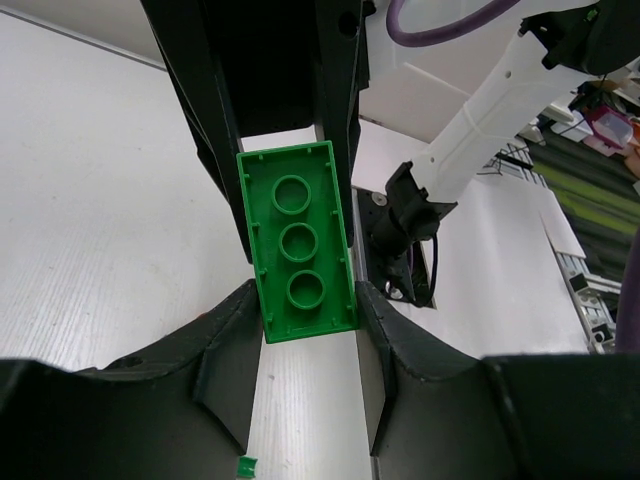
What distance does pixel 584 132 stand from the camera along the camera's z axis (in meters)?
3.457

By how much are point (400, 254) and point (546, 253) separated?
1.412ft

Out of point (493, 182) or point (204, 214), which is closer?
point (204, 214)

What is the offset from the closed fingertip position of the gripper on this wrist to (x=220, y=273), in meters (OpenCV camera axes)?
(-0.116, 0.017, 0.316)

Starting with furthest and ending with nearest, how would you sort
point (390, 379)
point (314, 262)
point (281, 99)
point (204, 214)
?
point (204, 214) > point (281, 99) > point (314, 262) > point (390, 379)

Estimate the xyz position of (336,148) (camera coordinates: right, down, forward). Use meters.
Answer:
(0.005, -0.036, 0.147)

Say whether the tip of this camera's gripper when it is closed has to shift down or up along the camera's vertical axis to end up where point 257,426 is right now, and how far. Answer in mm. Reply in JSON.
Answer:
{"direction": "down", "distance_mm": 166}

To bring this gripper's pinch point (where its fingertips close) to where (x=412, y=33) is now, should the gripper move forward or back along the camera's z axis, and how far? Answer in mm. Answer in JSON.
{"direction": "forward", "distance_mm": 105}

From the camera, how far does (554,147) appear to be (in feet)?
10.989

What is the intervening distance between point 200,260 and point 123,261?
8.2 centimetres

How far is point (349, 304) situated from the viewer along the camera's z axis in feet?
0.440

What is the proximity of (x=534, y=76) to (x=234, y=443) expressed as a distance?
0.395 metres

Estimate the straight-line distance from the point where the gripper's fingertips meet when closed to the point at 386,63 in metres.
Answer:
0.192

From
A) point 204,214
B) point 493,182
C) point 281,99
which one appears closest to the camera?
point 281,99

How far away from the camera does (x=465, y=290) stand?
64.1 centimetres

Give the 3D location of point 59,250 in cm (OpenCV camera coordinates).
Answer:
(-27.0, 0.5, 39.7)

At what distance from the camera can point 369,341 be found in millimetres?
93

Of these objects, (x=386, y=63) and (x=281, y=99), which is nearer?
(x=281, y=99)

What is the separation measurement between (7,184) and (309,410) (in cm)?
40.2

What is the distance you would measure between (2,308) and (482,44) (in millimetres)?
771

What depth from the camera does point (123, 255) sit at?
424 millimetres

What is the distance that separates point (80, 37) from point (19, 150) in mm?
247

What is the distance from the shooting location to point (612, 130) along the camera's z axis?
349.3cm

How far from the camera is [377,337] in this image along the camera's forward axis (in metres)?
0.089

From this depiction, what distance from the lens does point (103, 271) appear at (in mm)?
405

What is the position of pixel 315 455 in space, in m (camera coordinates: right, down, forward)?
(-0.008, 0.216, 0.401)

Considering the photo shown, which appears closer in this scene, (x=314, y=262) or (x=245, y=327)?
(x=245, y=327)
